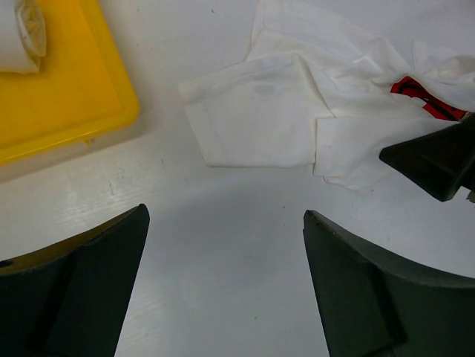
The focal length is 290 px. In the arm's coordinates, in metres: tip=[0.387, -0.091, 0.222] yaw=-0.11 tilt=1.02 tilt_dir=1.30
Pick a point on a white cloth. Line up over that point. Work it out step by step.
White cloth: pixel (314, 68)
Where the gripper would land: (188, 214)
Offset right in the image ≈ 0.159 m
Offset up in the image ≈ 0.196 m
Image right, in the arm's axes = (cos(yaw), sin(yaw)) = (cos(-0.11), sin(-0.11)) = (0.994, -0.110)
Image up, in the arm's axes = (-sin(yaw), cos(yaw)) = (0.110, 0.994)
Move = offset right × image right + offset up × image up = 0.159 × (0.994, -0.110) + 0.196 × (0.110, 0.994) = (0.180, 0.177) m
Target = tip + move = (0.387, -0.091) + (0.180, 0.177) = (0.567, 0.086) m
Distance to move = √(0.180² + 0.177²) = 0.252 m
Lined up before moving (within 0.02 m)? 0.252 ≥ 0.02, so no
